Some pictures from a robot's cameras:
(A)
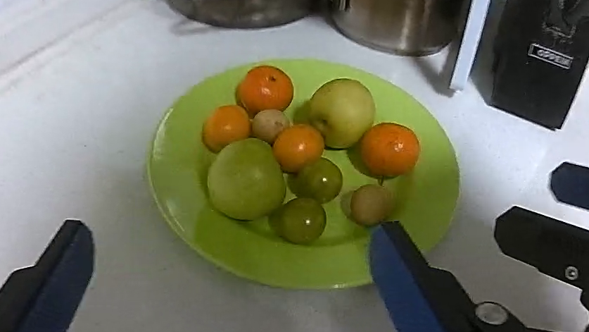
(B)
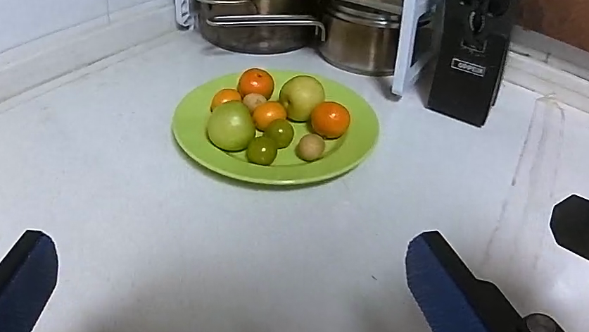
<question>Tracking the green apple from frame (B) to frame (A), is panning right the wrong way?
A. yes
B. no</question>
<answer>B.</answer>
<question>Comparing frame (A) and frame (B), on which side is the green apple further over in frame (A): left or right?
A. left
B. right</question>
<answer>B.</answer>
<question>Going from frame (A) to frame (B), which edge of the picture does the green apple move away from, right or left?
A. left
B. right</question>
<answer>B.</answer>
